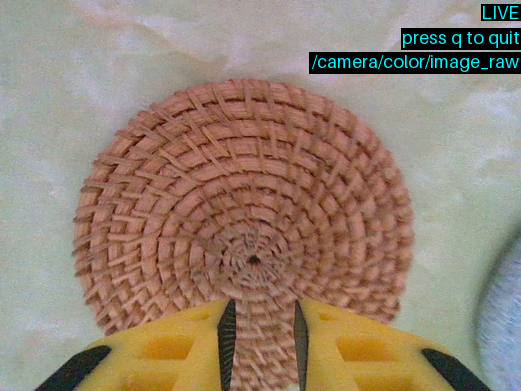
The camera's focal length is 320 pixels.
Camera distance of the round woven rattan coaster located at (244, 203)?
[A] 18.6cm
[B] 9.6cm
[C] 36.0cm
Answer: B
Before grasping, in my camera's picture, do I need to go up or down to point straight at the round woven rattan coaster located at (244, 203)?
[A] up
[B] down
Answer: A
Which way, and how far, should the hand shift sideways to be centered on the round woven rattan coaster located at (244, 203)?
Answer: 0.6cm to the left
